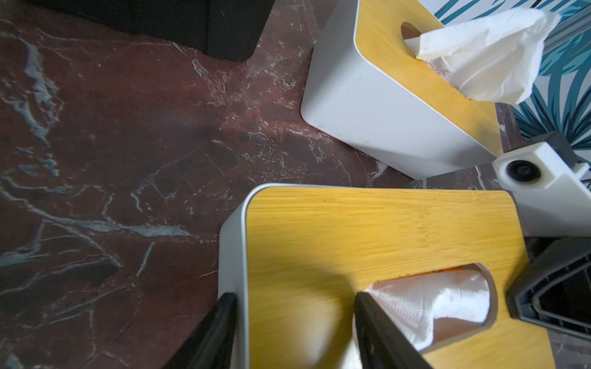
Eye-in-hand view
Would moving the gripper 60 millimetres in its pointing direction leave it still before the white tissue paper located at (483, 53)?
Yes
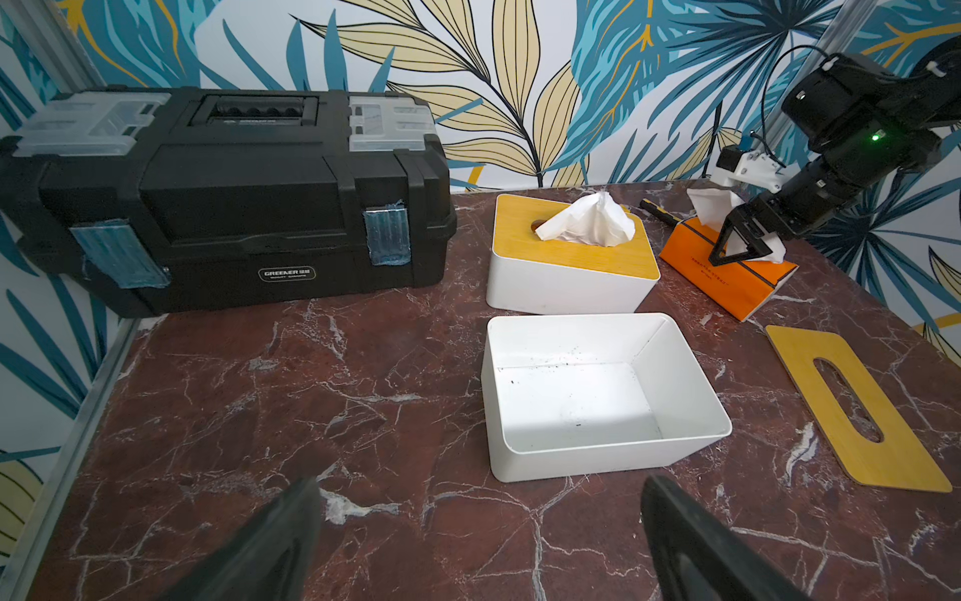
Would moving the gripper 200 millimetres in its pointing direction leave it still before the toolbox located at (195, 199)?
Yes
